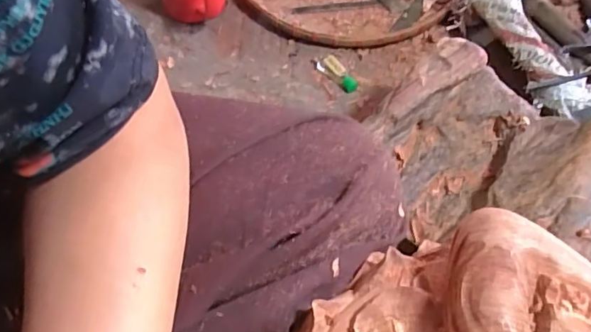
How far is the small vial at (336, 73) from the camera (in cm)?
54.2
